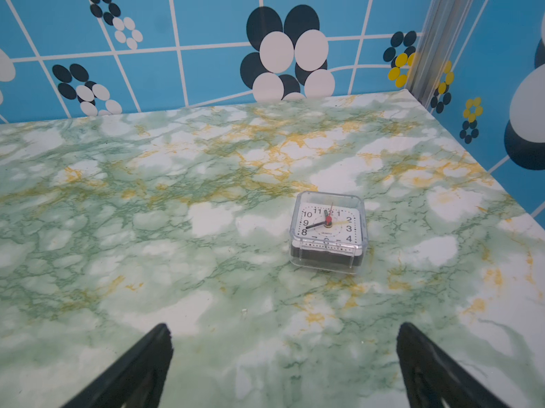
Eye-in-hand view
hand lateral shift for the clock at [328, 224]: 0.05 m to the right.
remaining stroke from the fingertips to the clock at [328, 224]: 0.10 m.
